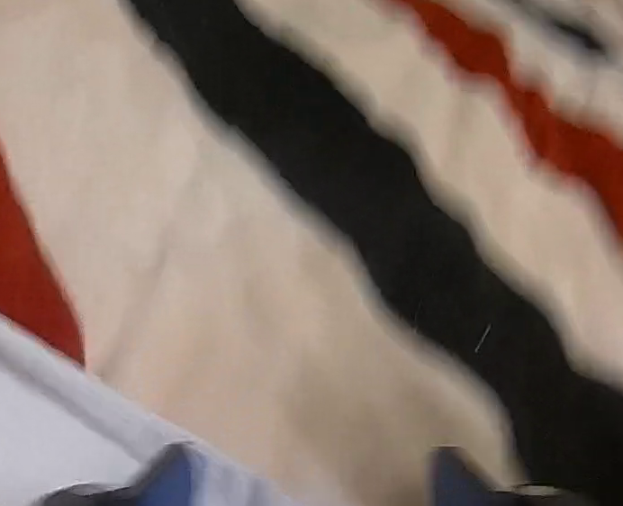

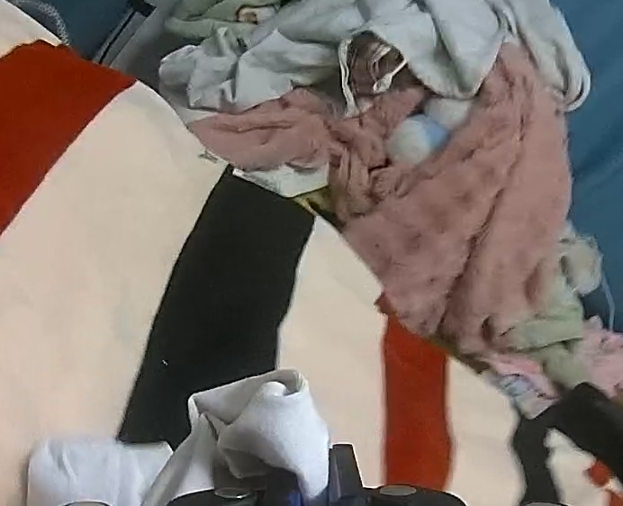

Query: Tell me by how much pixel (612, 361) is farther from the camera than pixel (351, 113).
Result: 38.7 cm behind.
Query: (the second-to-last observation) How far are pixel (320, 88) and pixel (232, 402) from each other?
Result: About 23.0 cm.
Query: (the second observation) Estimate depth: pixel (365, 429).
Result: I'd say 52.4 cm.
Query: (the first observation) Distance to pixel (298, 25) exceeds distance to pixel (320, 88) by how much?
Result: Approximately 6.2 cm.
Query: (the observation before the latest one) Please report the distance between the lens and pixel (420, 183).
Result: About 31.8 cm from the camera.
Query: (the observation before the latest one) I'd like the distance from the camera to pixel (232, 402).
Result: It's about 18.6 cm away.
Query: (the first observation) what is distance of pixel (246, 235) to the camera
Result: Its depth is about 25.3 cm.
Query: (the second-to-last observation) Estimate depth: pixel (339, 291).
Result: I'd estimate 23.7 cm.
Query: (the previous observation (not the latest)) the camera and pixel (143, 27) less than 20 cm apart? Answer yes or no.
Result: no
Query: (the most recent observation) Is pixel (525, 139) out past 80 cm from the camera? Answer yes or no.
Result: yes
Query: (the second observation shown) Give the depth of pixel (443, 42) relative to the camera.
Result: It's 116.6 cm away.
